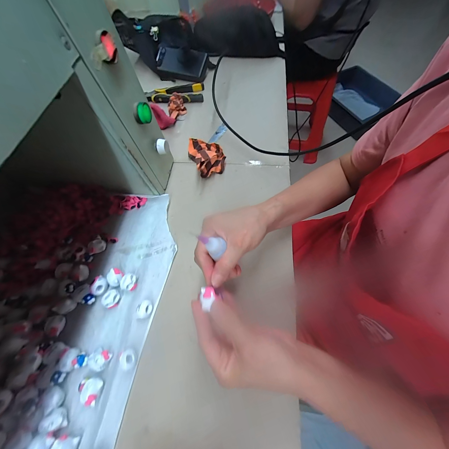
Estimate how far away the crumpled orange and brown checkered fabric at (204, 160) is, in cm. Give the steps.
Edge pixels: (202, 140), (202, 178)
Real size ~ 8.1 cm
Size in pixels = 178 - 140 = 38 px
Focal length ~ 200 px
Depth = focal length * real size / size in pixels = 200 * 8.1 / 38 = 42.6 cm
